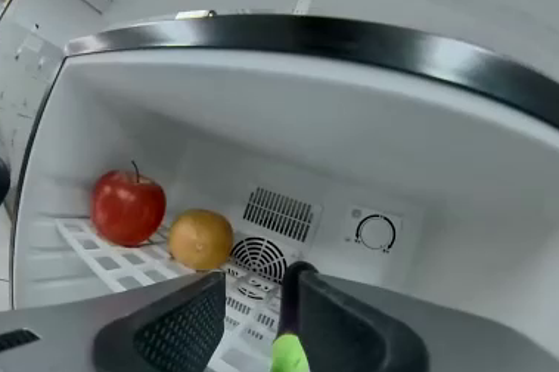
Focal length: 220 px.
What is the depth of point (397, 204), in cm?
22.8
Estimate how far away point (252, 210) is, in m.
0.290
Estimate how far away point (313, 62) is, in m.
0.077
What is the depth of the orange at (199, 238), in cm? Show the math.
True size ≈ 6.0 cm
Opposite edges: (170, 229), (231, 249)
Apparent size = √((231 - 170)² + (249 - 229)²) = 64 px
Depth = focal length · true size / apparent size = 220 · 6.0 / 64 = 20.6 cm
